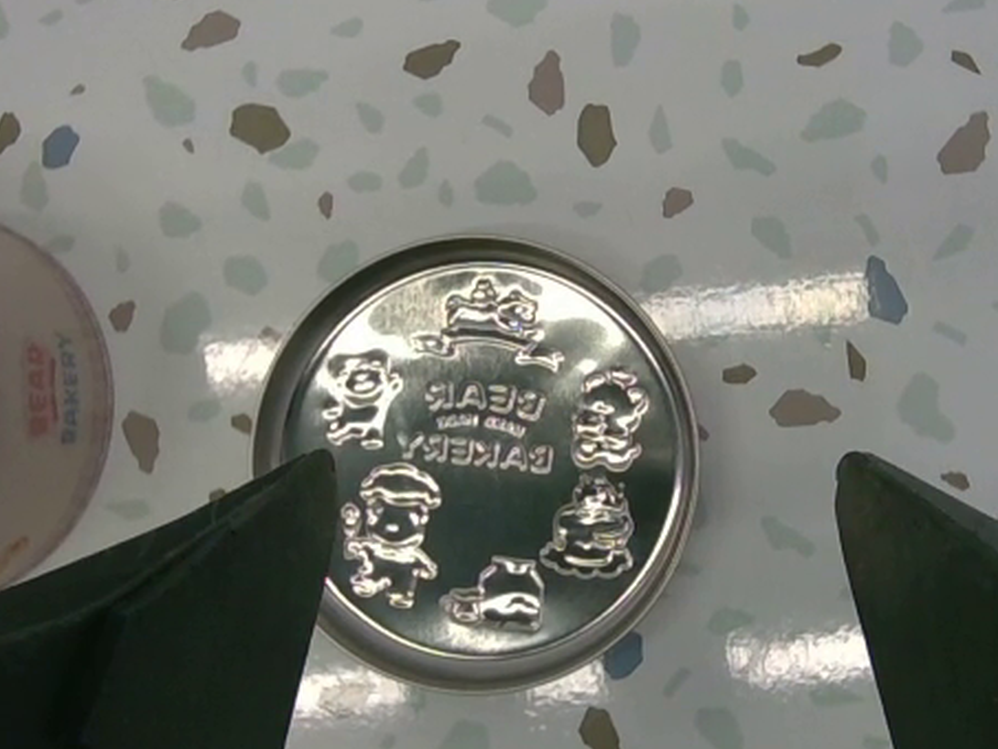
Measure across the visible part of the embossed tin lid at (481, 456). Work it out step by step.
Real size ~ 14.0 cm
Endpoints: (396, 254), (571, 668)
Apparent size = sqrt((571 - 396)**2 + (668 - 254)**2) = 449 px
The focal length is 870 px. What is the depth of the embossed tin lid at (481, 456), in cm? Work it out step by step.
Depth = focal length * real size / apparent size = 870 * 14.0 / 449 = 27.1 cm
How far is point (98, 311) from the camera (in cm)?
28.8
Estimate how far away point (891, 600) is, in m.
0.123
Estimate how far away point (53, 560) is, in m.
0.284
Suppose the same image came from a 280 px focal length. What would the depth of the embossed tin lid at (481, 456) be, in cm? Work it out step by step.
Depth = focal length * real size / apparent size = 280 * 14.0 / 449 = 8.7 cm
